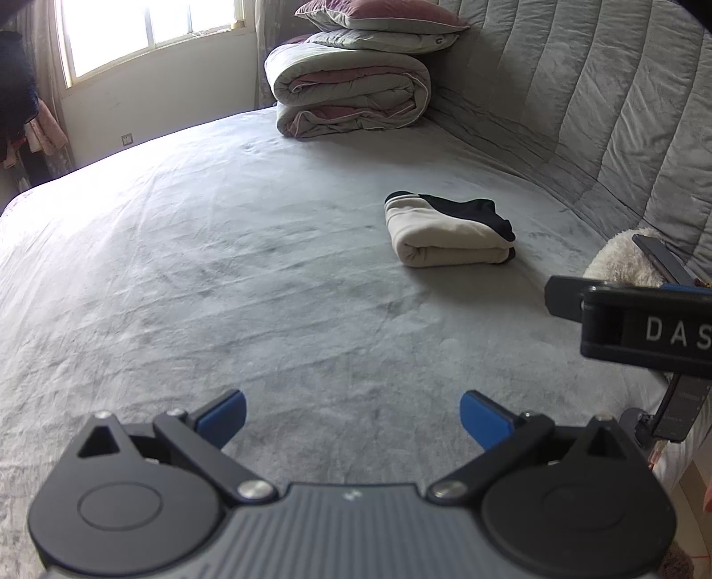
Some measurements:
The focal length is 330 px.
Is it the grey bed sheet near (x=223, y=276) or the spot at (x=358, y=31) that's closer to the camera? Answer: Going with the grey bed sheet near (x=223, y=276).
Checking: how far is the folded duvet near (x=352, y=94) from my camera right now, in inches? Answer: It's about 33.8 in away.
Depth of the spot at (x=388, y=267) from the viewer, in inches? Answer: It's 19.5 in away.
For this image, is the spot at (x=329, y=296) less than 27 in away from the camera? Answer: yes
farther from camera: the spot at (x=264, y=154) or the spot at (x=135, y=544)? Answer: The spot at (x=264, y=154) is more distant.
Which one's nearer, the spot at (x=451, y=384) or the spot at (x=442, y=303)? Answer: Pretty sure it's the spot at (x=451, y=384).
